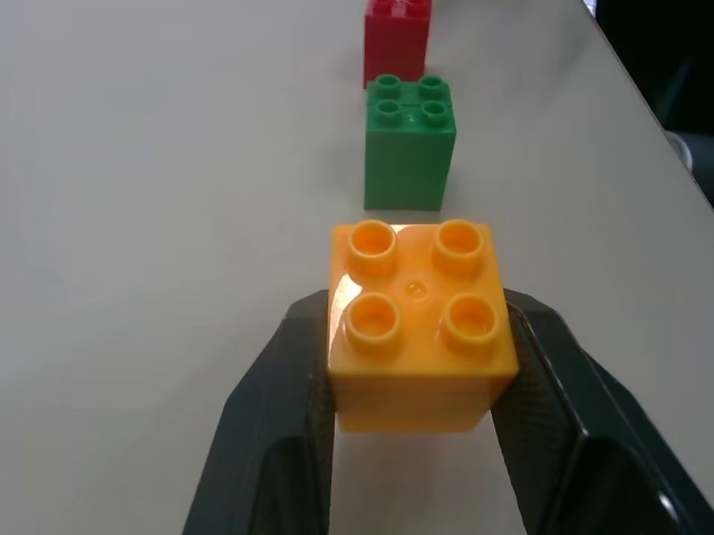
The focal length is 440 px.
Q: Give an estimate of the overall length of the green cube located at (409, 114). Roughly is fine.
A: about 5 cm
Q: How wide is the green cube located at (409, 114) from the gripper's point of view? Roughly is fine.
A: about 3 cm
Q: Determine the physical width of the orange-yellow cube located at (422, 351). Roughly is fine.
A: about 3 cm
Q: What's the range from the camera to the orange-yellow cube located at (422, 351)? Roughly is fine.
A: about 7 cm
